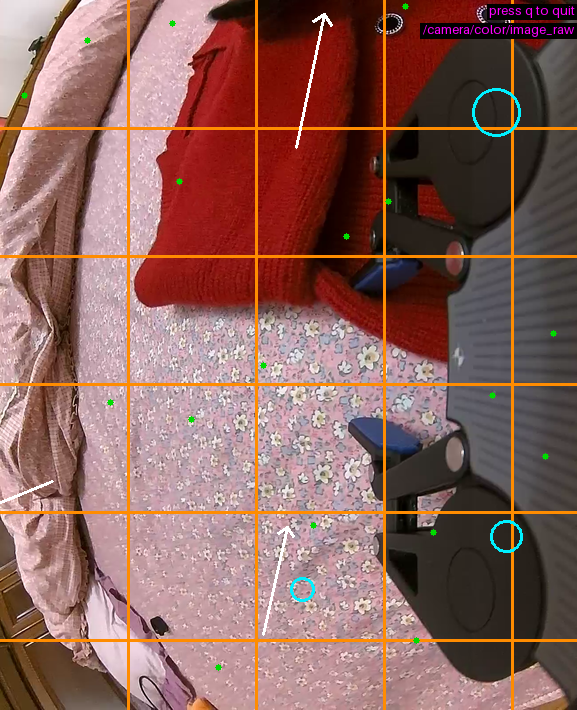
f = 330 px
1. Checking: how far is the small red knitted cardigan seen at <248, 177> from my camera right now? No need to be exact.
7 inches
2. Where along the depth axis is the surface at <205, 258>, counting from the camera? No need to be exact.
7 inches
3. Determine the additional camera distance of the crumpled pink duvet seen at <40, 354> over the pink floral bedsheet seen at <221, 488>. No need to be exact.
7 inches
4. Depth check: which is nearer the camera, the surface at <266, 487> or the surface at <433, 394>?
The surface at <433, 394>
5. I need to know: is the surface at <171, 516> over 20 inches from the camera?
Nope
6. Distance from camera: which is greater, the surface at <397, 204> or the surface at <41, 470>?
The surface at <41, 470>
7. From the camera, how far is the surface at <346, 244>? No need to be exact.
6 inches
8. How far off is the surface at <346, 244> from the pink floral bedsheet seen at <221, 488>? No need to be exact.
7 inches
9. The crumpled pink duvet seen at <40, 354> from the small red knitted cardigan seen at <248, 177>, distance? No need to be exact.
17 inches
